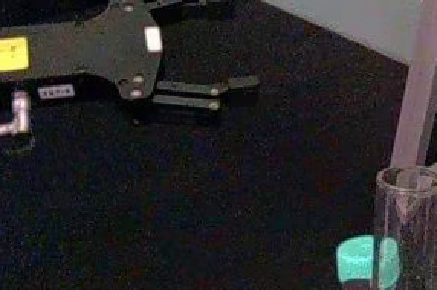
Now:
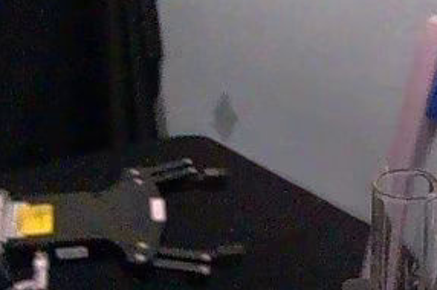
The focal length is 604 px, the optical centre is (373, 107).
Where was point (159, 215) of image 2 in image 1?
[155, 46]
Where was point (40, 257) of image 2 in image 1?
[18, 97]
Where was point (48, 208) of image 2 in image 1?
[21, 41]
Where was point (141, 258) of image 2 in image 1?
[136, 94]
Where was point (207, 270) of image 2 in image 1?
[215, 106]
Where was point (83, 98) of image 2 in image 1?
out of view
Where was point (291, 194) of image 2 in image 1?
[316, 37]
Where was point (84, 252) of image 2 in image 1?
[70, 90]
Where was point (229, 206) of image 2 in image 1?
[249, 51]
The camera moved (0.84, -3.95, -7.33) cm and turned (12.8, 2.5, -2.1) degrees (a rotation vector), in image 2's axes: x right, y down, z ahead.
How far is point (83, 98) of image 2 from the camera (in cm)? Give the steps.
Same point in image 1: out of view, so can't triangulate
Estimated depth ≈ 99.3 cm
